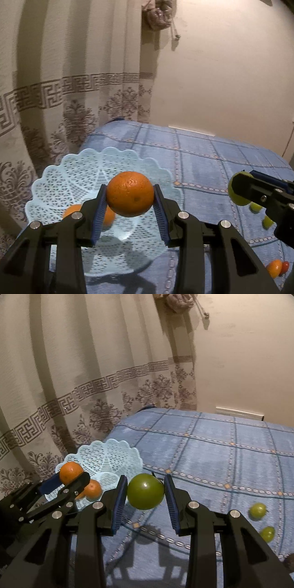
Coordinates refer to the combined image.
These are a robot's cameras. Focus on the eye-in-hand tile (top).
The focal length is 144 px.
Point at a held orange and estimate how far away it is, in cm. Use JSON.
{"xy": [130, 193], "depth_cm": 9.9}
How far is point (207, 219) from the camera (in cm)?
20.2
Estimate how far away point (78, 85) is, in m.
0.341
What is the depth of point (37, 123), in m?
0.241
